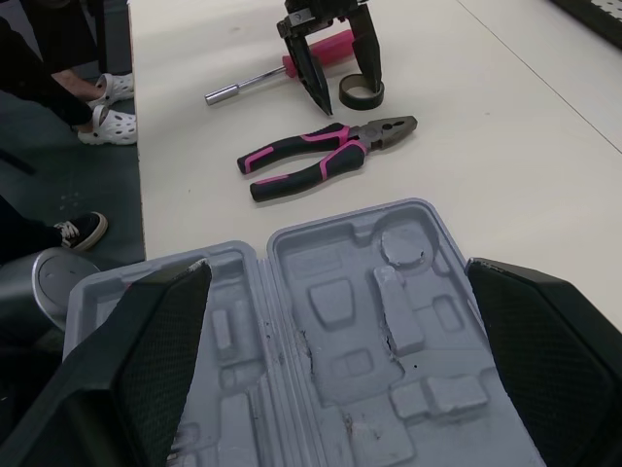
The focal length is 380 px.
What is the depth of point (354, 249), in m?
0.263
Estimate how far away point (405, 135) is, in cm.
32.8
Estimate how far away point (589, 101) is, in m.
0.369
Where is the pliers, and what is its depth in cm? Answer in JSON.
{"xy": [353, 143], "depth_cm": 30.6}
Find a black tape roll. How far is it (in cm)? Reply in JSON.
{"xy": [355, 102], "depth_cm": 35.5}
